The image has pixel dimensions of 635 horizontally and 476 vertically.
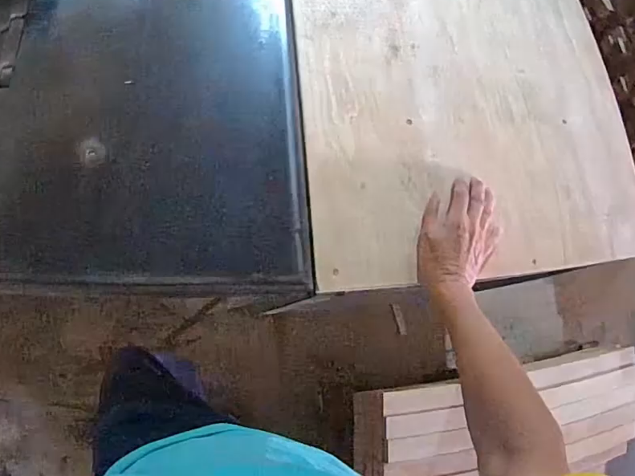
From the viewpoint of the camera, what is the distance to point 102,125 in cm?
57.1

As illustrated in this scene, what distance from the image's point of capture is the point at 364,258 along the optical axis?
0.606 m

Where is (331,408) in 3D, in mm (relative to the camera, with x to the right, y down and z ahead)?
(47, 474, 1317)

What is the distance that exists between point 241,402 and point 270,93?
3.022ft

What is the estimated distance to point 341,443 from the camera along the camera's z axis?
4.366 feet

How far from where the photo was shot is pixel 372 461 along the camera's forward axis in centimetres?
109.7

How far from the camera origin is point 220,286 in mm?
580

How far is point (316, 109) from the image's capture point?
0.637 m

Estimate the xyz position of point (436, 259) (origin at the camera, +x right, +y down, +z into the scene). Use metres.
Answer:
(0.146, 0.029, 0.594)

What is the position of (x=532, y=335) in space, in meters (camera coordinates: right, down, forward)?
(0.719, 0.341, 1.522)

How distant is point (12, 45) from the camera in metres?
0.565

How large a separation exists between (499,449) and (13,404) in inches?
51.09

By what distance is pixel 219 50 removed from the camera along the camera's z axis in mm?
624

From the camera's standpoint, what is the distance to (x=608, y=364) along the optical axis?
1.197 meters

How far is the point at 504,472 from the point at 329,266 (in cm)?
32.8
